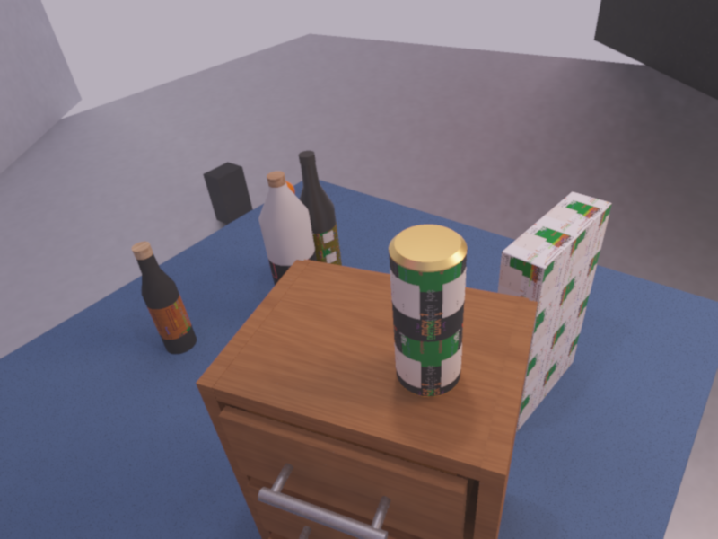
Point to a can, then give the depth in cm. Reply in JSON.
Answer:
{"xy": [428, 307], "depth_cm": 34.0}

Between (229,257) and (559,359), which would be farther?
(229,257)

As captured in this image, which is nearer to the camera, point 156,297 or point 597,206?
point 597,206

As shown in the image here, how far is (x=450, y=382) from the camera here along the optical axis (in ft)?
1.290

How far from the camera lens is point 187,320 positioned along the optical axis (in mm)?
945

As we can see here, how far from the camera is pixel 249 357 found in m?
0.454

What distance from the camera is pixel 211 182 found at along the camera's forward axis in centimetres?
269.0

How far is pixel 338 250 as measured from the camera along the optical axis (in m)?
1.038

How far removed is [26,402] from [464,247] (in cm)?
90.6

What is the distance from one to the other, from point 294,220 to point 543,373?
0.464m

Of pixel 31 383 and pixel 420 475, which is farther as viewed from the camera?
pixel 31 383

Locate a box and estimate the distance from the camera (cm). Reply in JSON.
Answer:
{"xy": [556, 285], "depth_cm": 63.4}

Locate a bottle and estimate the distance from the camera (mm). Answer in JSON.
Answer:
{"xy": [163, 303], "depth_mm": 887}

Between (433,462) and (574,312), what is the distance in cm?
47.0

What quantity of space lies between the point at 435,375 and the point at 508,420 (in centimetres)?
6.3

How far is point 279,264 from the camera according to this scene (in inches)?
35.37

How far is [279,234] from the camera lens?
2.812 ft

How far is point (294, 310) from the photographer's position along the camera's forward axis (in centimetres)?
50.1

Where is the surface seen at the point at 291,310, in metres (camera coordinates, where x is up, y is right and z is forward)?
(-0.041, -0.068, 0.501)

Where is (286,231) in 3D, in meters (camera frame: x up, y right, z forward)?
(0.065, -0.123, 0.854)
